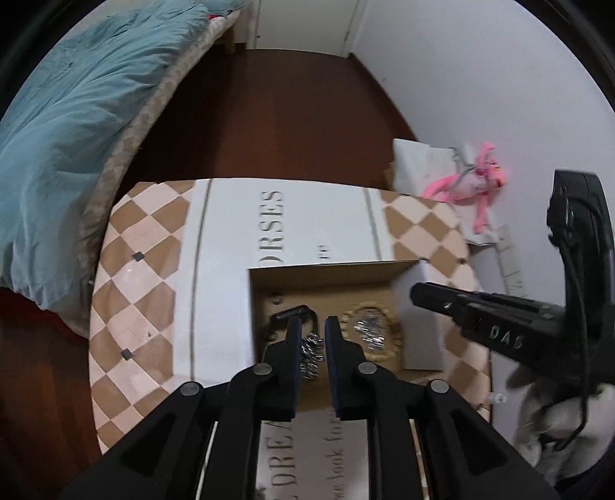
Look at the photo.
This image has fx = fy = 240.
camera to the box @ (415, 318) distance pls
23.7 cm.
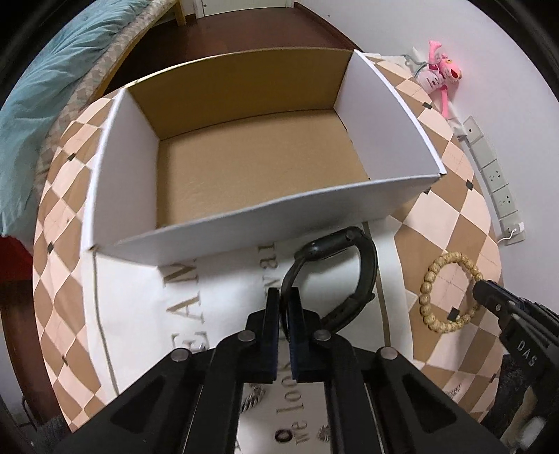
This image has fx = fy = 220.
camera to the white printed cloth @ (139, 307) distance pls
12.8 cm.
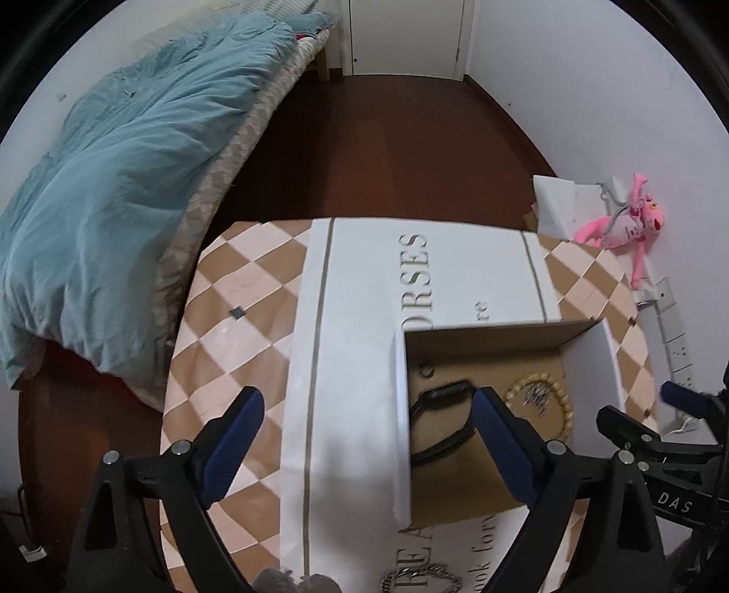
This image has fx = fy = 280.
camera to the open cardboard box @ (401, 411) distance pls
14.9 cm.
